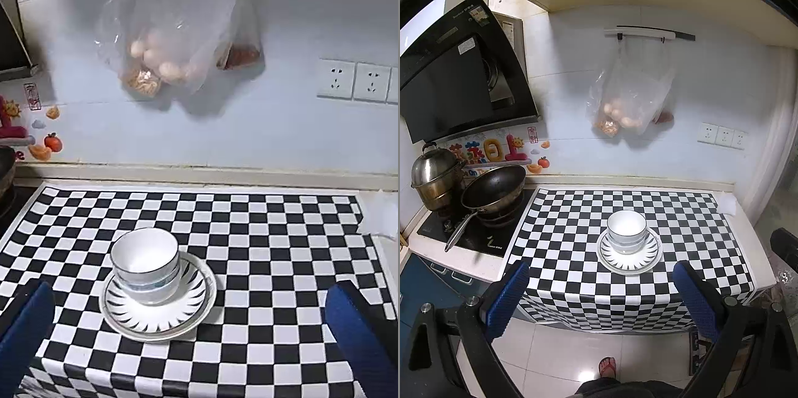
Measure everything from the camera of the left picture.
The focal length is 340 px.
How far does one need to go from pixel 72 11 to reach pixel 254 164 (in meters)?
0.562

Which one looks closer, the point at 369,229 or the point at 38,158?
the point at 369,229

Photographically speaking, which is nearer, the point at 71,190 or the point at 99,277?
the point at 99,277

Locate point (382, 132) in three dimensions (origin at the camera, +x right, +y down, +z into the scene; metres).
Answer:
(0.435, -0.153, 0.713)

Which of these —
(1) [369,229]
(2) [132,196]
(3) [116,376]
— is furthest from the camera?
(2) [132,196]

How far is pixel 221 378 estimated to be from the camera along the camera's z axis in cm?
45.7

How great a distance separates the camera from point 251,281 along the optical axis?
1.989 ft

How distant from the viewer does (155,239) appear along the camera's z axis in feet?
1.778

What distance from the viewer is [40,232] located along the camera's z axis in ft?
2.411

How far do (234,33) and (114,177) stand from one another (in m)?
0.495

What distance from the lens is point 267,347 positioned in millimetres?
493

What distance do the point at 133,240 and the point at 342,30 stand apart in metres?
0.574

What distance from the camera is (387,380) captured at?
0.238 ft

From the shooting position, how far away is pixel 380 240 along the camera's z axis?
0.654 m

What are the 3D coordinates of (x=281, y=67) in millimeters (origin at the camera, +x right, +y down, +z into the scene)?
(176, -274, 664)

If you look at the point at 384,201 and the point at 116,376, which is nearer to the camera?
the point at 116,376

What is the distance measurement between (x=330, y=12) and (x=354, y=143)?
0.315m

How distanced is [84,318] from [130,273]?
0.163m

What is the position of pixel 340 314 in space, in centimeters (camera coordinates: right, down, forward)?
(4.9, 4.0, 10.7)

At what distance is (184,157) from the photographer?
842mm

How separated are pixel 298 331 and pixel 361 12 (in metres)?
0.614

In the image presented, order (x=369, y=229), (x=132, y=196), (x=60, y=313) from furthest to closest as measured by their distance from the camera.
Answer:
(x=132, y=196) > (x=369, y=229) > (x=60, y=313)

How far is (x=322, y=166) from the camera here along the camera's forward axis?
31.48 inches
